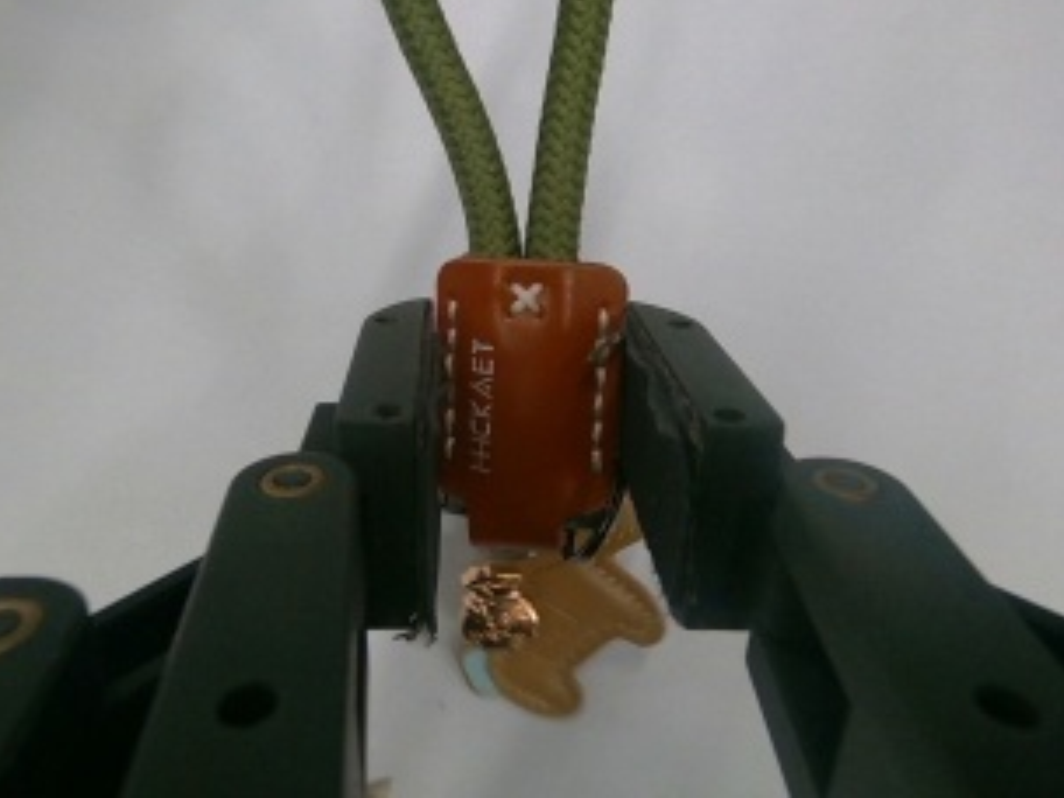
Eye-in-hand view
Could you estimate how far the copper-coloured charm near (502,617) is from the camera (cm)? No need to be exact. Tell me briefly.

The copper-coloured charm near (502,617) has a depth from the camera of 16 cm.

the copper-coloured charm near (502,617) broader than 3 cm

no

